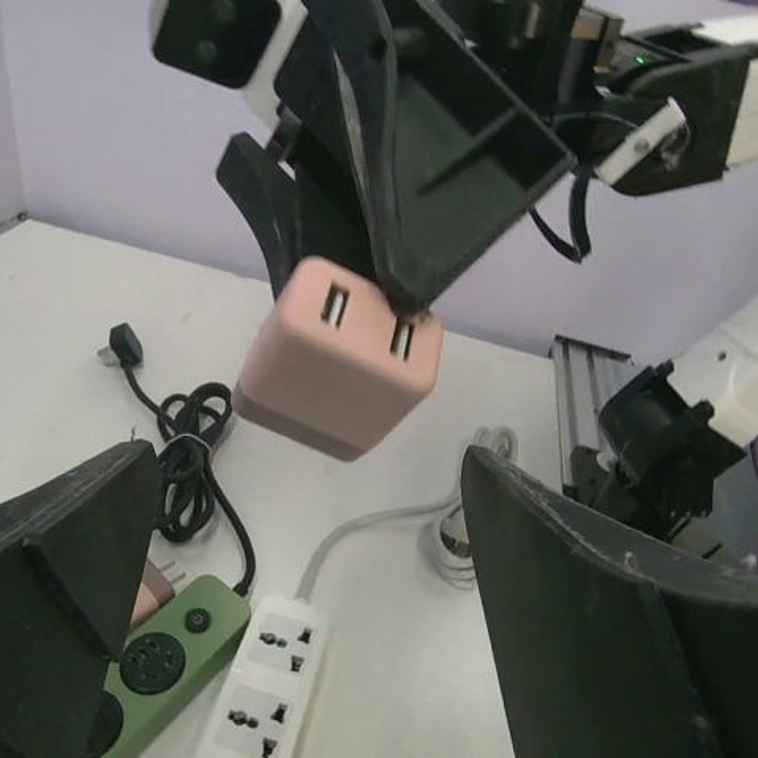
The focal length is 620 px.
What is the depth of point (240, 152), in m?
0.24
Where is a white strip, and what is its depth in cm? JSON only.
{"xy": [275, 665], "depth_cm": 36.2}
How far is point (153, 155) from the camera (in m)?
0.76
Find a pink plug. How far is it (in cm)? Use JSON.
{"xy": [340, 371], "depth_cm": 14.4}
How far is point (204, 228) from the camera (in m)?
0.79
